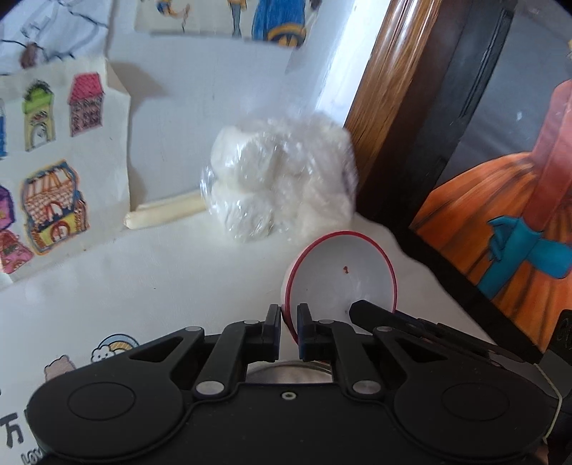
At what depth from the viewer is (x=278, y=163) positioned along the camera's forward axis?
0.284m

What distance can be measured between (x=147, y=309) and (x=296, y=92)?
0.379m

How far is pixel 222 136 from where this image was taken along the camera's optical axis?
273mm

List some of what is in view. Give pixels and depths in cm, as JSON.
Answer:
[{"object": "white table", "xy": [160, 278], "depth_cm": 27.1}, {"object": "orange painting", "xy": [501, 196], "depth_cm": 44.9}]

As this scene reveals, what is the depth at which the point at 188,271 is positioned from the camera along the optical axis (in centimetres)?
29.0

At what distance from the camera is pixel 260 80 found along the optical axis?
1.033 feet

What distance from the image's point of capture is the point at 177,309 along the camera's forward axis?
0.254 m

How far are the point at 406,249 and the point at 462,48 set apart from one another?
0.542m

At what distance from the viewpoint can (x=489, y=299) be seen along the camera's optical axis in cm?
54.4

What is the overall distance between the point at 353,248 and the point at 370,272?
2.3 centimetres

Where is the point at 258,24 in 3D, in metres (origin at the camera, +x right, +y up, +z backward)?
(-0.037, 0.274, -0.243)

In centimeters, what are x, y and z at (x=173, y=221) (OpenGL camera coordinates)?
(-15.2, 3.3, -32.8)

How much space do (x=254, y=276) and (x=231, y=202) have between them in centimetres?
9.0

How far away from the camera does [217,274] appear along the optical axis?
29.9 centimetres

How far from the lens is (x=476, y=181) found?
1.581 ft

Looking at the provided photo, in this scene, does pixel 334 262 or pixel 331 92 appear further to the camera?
pixel 331 92

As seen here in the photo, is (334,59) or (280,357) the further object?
(334,59)

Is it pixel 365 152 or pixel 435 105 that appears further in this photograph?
pixel 435 105
